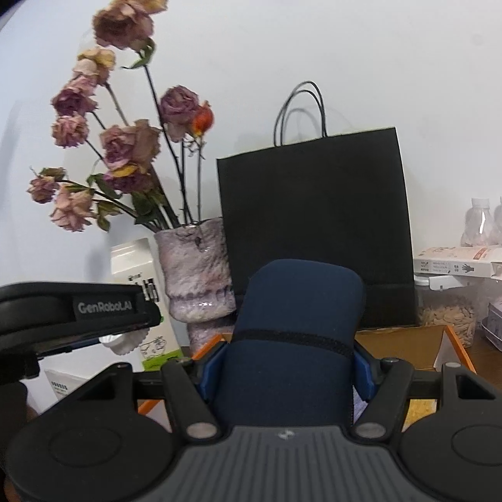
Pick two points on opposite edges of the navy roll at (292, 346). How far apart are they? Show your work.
True size: about 5.2 cm
Edges: (232, 339), (352, 353)
Apparent size = sqrt((352 - 232)^2 + (353 - 339)^2) = 121 px
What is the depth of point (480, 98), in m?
0.35
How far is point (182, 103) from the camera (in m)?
0.28
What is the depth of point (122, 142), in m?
0.28
